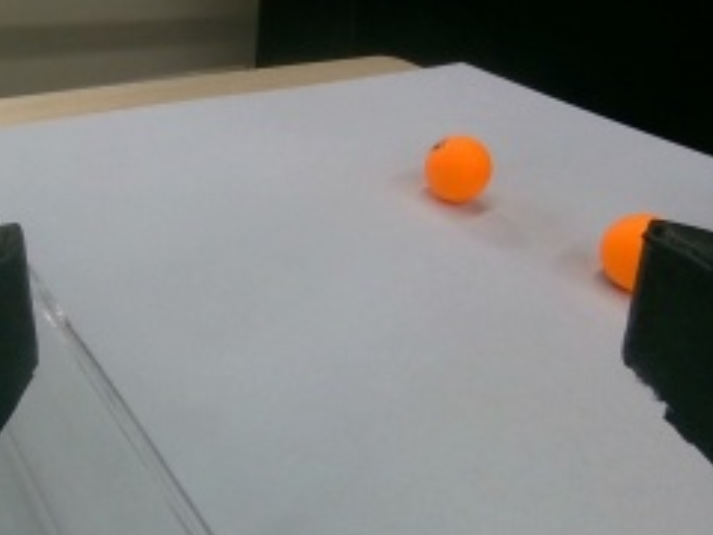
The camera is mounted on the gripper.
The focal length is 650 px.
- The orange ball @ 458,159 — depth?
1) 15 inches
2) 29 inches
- 1
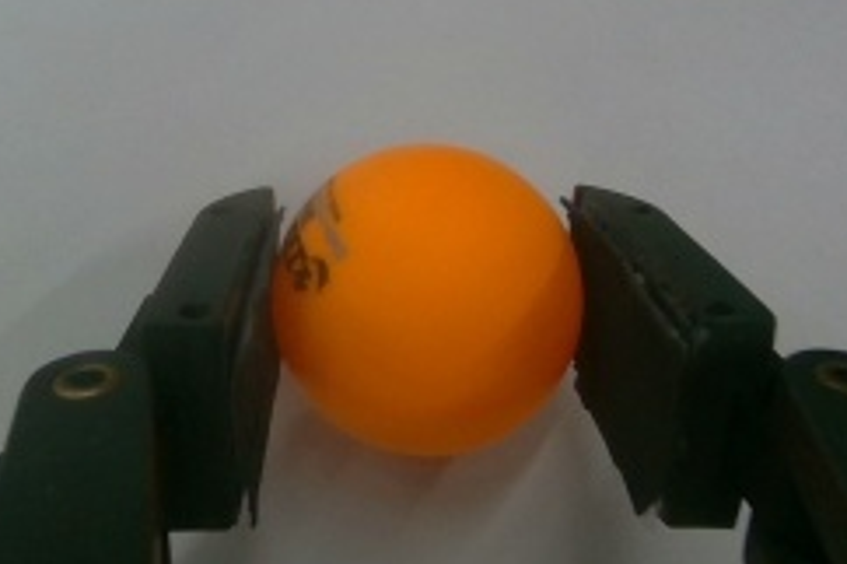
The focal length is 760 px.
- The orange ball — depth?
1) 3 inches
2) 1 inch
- 1
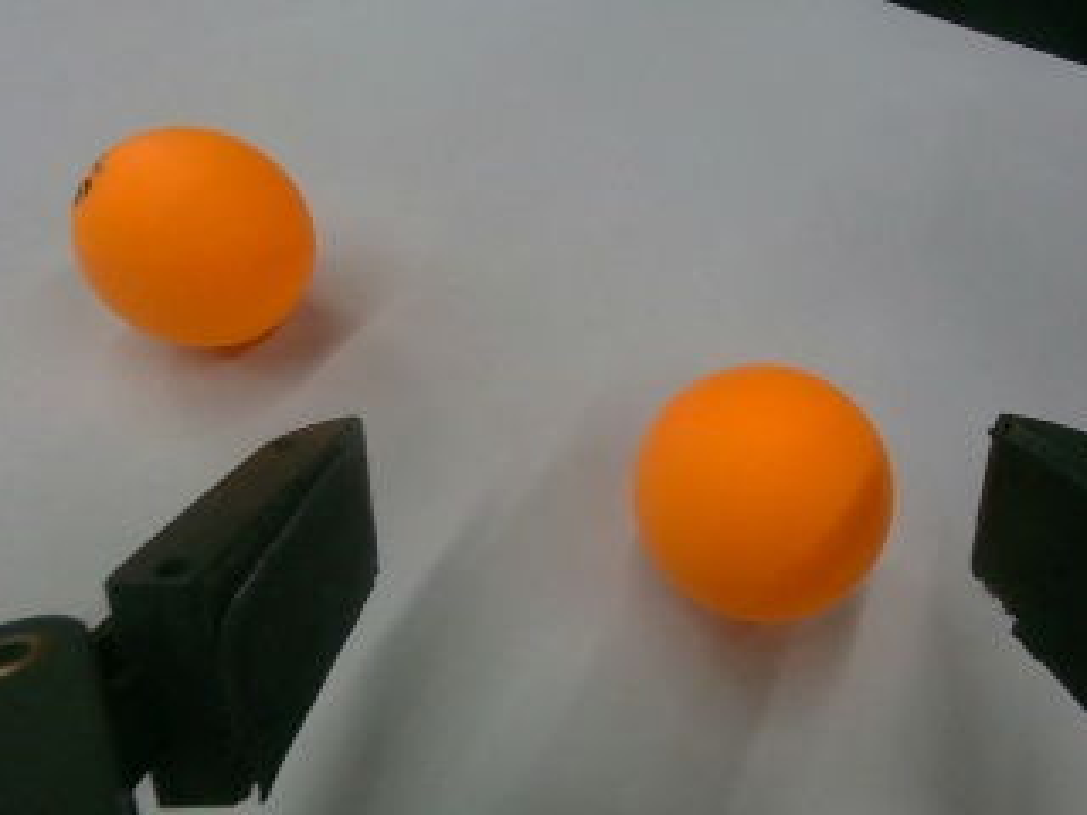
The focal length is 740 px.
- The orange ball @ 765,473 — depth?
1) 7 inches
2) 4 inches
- 2
